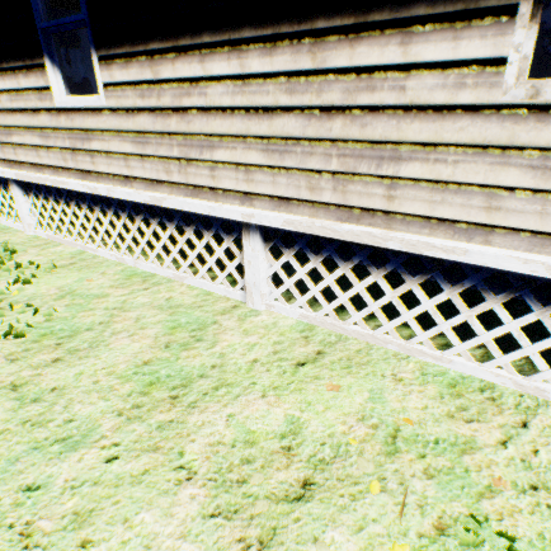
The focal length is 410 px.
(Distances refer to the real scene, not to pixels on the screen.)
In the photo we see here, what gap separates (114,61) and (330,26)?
2509 millimetres

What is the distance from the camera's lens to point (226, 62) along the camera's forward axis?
140 inches

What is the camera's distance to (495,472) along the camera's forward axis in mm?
2345

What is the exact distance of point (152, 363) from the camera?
11.4 ft

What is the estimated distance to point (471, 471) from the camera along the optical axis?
2.36m

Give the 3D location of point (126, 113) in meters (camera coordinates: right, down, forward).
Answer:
(-1.60, -1.72, 4.53)

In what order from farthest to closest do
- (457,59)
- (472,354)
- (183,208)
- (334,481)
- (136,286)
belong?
(136,286), (183,208), (472,354), (457,59), (334,481)

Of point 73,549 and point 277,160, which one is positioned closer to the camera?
point 73,549

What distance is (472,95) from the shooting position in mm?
2584

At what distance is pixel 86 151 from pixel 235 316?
2.93 meters

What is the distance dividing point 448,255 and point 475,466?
138cm

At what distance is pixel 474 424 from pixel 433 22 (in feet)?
8.47

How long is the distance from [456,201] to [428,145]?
1.38 feet

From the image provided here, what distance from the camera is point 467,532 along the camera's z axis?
6.58 ft

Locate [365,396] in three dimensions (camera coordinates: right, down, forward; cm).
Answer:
(68, 92, 300)

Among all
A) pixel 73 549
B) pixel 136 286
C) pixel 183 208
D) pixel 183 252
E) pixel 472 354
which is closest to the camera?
pixel 73 549

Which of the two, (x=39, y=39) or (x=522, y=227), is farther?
(x=39, y=39)

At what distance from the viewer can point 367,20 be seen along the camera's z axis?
2.81m

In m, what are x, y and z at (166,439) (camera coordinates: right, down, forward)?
(-0.73, 1.11, 2.64)

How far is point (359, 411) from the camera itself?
285 cm

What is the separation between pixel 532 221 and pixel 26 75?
6.00 meters

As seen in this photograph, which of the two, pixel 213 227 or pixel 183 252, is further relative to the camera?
pixel 183 252

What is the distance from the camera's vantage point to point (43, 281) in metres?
5.19
